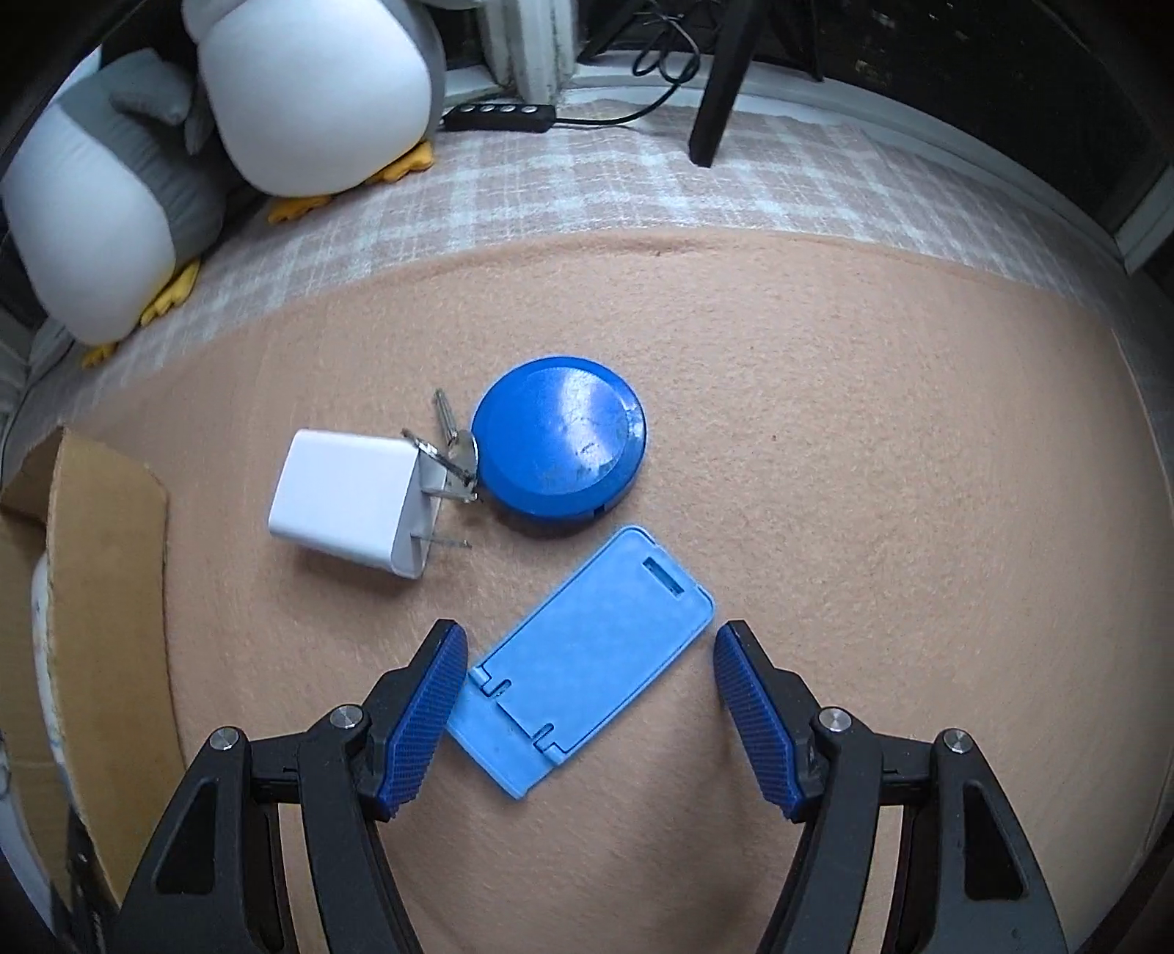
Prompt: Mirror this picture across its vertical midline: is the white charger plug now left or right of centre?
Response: right

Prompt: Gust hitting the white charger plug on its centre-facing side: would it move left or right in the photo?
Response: left

